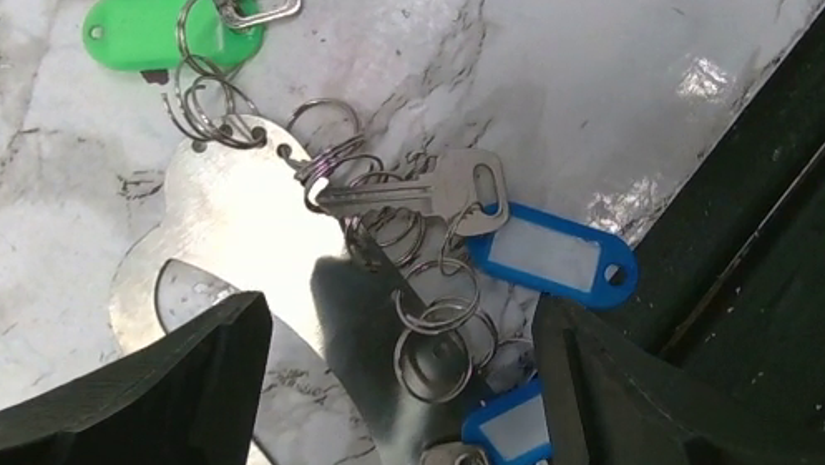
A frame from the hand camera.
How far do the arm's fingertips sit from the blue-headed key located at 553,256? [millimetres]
around 54 millimetres

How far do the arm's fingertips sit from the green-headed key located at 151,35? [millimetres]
around 106 millimetres

